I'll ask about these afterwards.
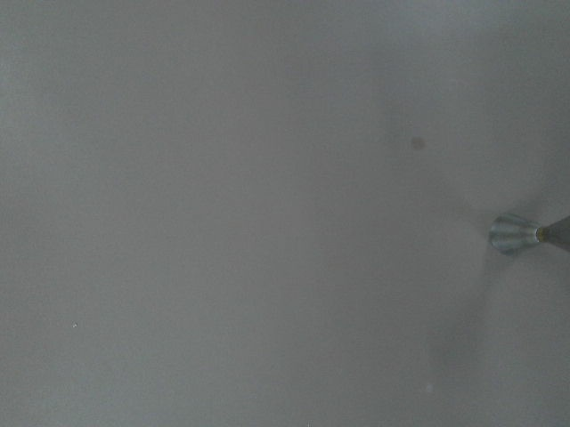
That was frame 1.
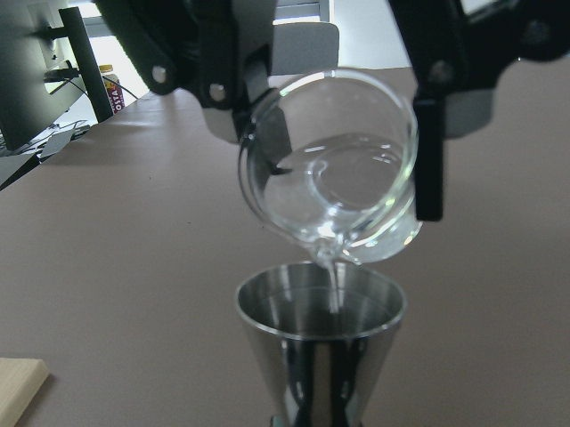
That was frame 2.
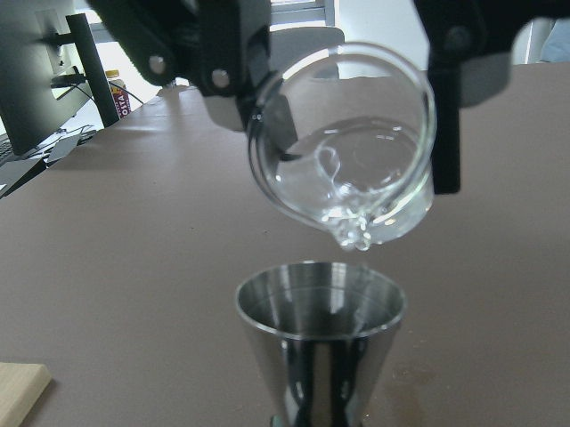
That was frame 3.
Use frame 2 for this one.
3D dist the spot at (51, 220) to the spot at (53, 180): 15.0 cm
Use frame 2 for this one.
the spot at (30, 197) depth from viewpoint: 62.1 cm
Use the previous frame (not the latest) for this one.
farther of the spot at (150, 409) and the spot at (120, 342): the spot at (120, 342)
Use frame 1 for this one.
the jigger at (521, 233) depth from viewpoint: 39.5 cm
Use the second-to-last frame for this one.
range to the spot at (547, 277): 37.2 cm
